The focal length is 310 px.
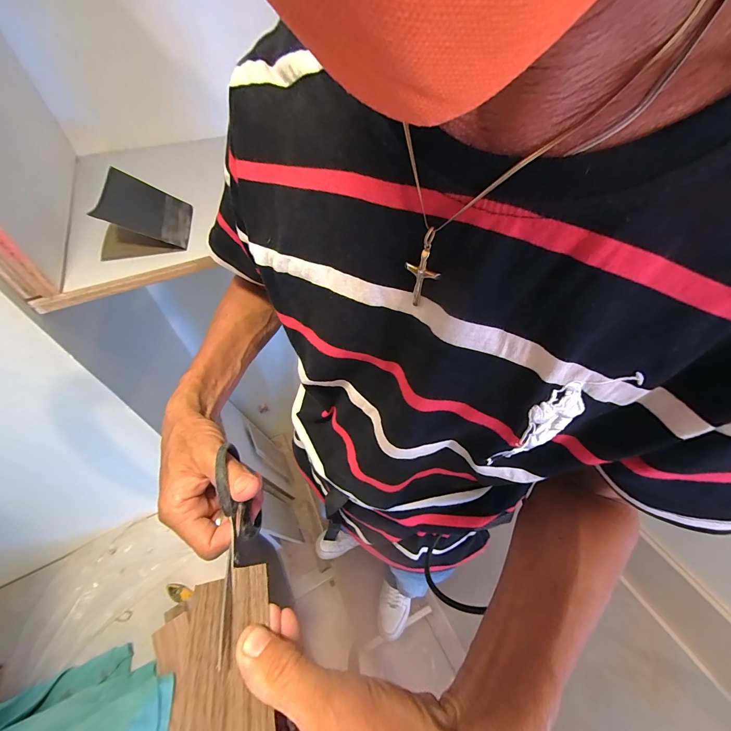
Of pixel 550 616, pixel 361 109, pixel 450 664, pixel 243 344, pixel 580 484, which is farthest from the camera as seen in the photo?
pixel 450 664

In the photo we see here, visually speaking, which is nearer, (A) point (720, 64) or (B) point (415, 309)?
(A) point (720, 64)

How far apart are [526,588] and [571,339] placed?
0.581 feet

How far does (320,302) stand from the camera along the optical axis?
217 millimetres

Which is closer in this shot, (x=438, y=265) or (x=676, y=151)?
(x=676, y=151)

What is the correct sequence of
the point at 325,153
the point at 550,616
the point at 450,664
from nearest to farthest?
the point at 325,153 < the point at 550,616 < the point at 450,664

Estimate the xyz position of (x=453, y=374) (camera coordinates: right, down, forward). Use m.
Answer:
(0.051, 0.005, 0.181)

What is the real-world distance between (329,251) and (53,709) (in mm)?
936

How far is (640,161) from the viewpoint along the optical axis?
109 millimetres

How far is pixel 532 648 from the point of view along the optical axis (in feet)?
0.583

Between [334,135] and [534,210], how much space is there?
0.107 meters

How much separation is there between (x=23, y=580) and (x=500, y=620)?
1054 millimetres

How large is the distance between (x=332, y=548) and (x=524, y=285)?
4.092 ft

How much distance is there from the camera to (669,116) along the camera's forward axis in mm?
105

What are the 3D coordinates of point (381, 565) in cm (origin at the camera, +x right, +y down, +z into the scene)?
(8.2, 99.6, 155.9)

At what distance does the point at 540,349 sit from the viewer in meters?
0.155

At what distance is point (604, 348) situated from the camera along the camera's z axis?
148 mm

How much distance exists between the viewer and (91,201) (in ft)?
2.118

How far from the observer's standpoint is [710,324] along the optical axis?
134mm

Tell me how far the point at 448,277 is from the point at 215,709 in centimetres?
23.4

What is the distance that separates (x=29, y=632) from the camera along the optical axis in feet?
2.198

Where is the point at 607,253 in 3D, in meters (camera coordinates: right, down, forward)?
(0.095, -0.044, 0.124)

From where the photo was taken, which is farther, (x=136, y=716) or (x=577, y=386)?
(x=136, y=716)
